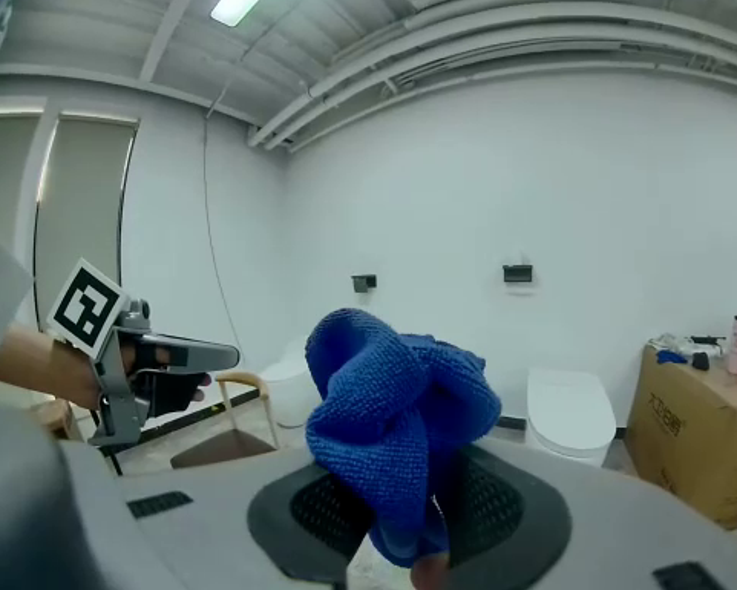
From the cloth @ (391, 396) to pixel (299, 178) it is 2681 millimetres.
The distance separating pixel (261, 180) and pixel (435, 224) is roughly 1862 millimetres.
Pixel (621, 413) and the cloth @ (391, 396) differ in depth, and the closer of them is the cloth @ (391, 396).
